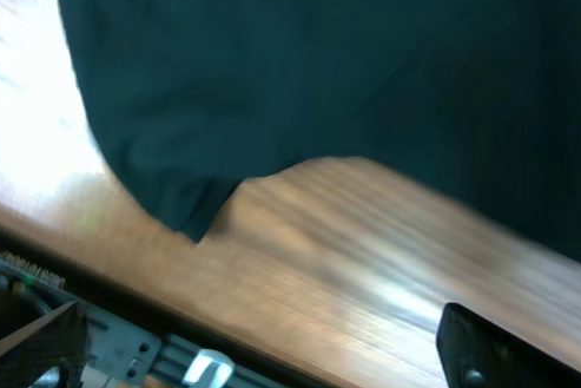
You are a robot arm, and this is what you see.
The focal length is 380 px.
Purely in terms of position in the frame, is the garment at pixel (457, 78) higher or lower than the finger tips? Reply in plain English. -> The garment at pixel (457, 78) is higher in the frame.
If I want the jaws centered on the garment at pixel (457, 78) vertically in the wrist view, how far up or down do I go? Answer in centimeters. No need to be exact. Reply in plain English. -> In the gripper's frame, the garment at pixel (457, 78)'s up/down displacement from the approach line is 4 cm up.
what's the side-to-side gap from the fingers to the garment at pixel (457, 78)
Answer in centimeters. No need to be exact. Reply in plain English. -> The arm's lateral step to align the jaws with the garment at pixel (457, 78) is 8 cm right.
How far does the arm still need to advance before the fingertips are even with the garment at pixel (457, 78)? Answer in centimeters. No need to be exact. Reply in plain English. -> The axial distance from the jaws to the garment at pixel (457, 78) is 10 cm.
